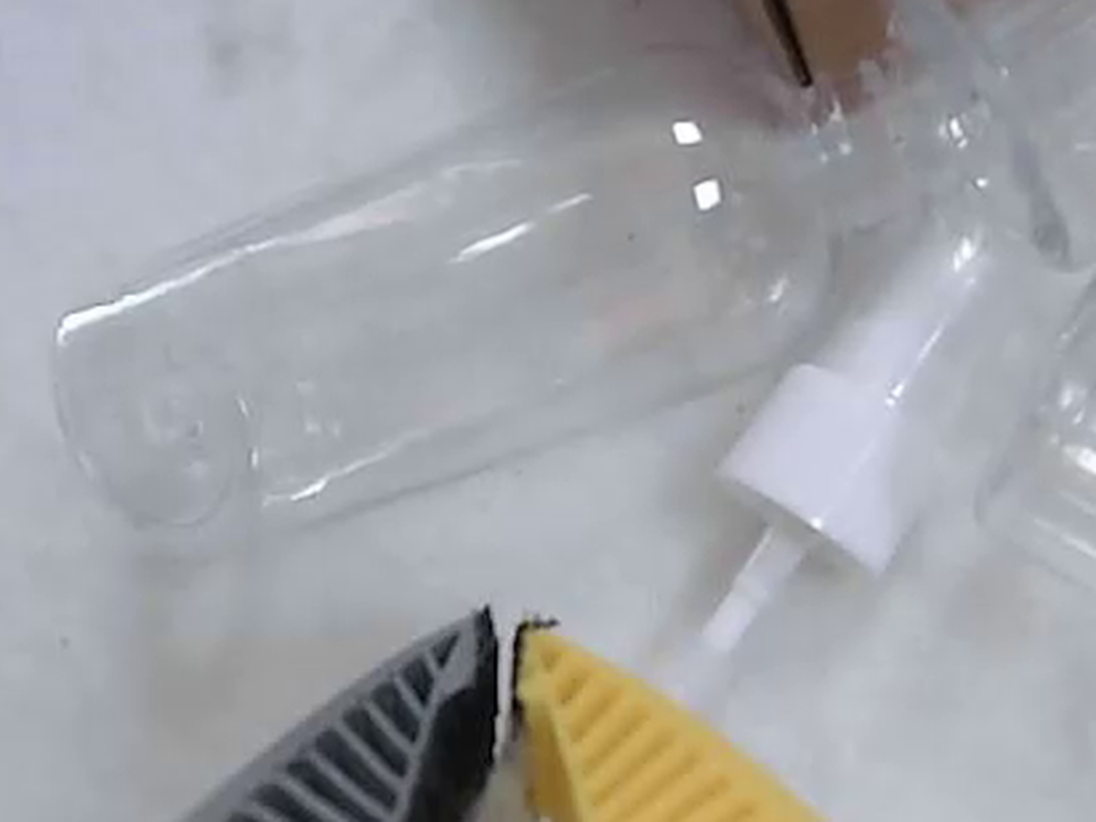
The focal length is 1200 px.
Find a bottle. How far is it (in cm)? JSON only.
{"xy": [610, 251], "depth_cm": 16.2}
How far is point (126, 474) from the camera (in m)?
0.185
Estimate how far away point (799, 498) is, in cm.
12.9
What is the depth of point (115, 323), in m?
0.192
